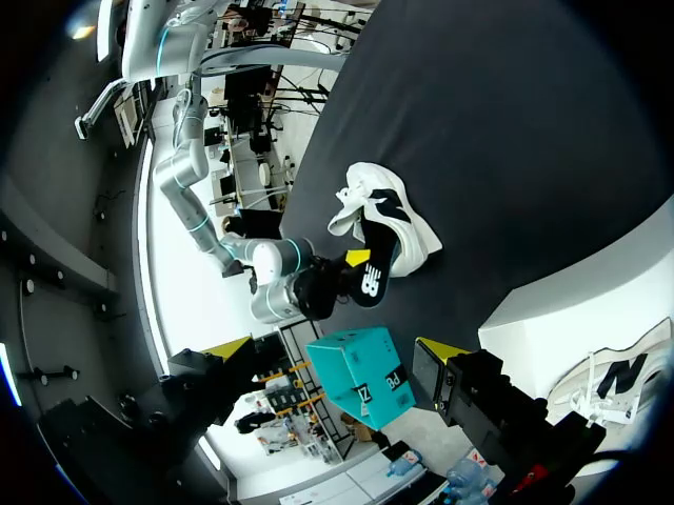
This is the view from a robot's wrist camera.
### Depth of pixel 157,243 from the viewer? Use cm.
It's 282.9 cm away.

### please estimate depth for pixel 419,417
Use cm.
Roughly 175.0 cm from the viewpoint.

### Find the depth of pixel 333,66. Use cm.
Somewhere near 77.5 cm.

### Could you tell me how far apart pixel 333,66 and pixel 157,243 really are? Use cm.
Roughly 365.3 cm.

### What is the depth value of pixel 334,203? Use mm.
That's 696 mm.

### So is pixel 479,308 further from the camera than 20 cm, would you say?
yep

